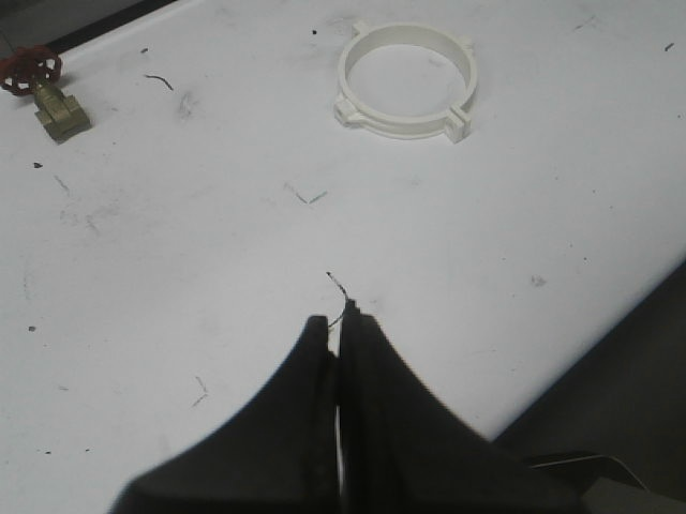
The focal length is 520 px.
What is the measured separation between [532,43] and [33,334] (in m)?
0.48

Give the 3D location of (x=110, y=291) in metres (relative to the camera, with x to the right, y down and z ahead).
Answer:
(-0.165, 0.041, 0.374)

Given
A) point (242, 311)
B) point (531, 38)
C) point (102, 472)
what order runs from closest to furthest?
point (102, 472)
point (242, 311)
point (531, 38)

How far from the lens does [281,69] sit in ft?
1.59

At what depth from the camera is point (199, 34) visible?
1.672 feet

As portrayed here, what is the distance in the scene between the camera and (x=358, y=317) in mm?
116

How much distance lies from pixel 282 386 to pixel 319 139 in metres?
0.37

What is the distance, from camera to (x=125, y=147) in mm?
441

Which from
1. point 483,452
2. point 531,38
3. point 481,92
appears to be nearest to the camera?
point 483,452

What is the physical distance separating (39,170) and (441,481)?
1.496 ft

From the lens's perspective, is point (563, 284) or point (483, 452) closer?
point (483, 452)

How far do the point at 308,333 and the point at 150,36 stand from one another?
0.48 metres

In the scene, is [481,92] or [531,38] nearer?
[481,92]

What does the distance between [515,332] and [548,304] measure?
0.108ft

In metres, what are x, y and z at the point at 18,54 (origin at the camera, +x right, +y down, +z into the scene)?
(-0.261, -0.144, 0.424)

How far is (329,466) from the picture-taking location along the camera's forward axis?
2.86 inches

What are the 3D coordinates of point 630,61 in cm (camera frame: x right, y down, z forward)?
(26.2, -15.7, 48.4)

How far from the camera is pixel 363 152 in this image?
0.43m

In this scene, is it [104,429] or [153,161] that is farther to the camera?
[153,161]

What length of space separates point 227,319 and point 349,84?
0.787 ft

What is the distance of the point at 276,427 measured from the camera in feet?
0.24

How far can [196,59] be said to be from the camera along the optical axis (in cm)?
49.3

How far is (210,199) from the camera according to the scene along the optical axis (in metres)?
0.41
